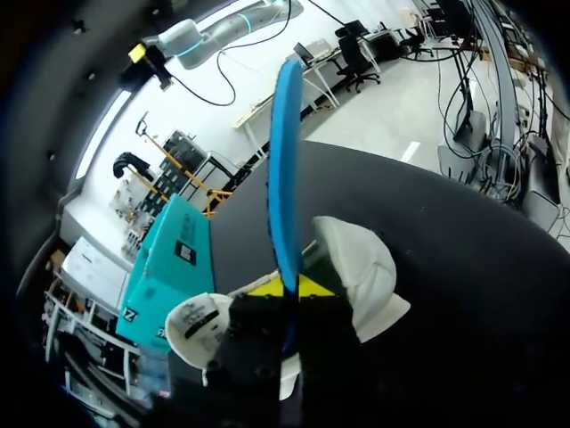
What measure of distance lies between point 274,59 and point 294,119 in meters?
3.470

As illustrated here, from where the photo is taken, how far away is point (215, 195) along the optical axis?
2.411 m

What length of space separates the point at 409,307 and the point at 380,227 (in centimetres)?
10.6

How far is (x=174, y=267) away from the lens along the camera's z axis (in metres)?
0.298

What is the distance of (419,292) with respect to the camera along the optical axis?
138mm

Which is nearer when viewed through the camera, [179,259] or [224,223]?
[179,259]

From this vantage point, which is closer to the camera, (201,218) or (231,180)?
(201,218)

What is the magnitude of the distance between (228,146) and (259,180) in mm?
2673

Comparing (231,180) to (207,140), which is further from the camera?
(231,180)

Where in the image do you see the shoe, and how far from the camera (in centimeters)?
(361,268), 10.7 centimeters

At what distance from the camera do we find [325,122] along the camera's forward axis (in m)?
2.453

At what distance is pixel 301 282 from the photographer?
0.099 m

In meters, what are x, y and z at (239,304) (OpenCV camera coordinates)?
(-0.022, 0.042, 0.074)

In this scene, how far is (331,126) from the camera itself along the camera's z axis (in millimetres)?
2257

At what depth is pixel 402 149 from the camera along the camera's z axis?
1.251 meters

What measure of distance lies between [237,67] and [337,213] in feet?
10.571

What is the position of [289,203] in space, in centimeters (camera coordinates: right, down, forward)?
(0.0, -0.3, 8.4)

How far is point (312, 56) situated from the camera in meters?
2.160

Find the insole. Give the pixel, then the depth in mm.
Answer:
(283, 178), 78 mm
